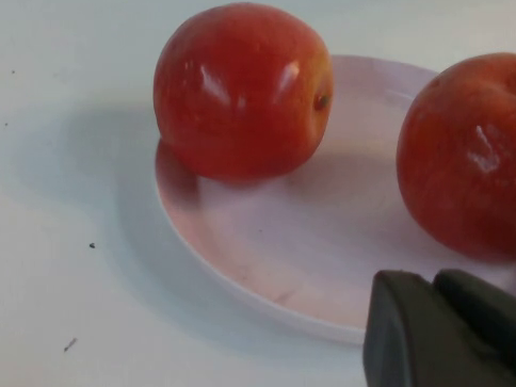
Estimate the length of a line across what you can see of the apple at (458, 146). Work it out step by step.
Real span ≈ 7.4 cm
Edges: (458, 63), (458, 251)
Span in pixels = 251 - 63 = 188 px
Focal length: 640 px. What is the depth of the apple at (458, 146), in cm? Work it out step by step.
Distance from the camera = focal length × real span / span in pixels = 640 × 7.4 / 188 = 25.2 cm
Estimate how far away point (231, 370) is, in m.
0.233
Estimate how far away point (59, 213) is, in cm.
29.4
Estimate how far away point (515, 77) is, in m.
0.239
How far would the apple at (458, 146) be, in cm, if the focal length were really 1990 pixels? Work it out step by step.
Distance from the camera = focal length × real span / span in pixels = 1990 × 7.4 / 188 = 78.3 cm
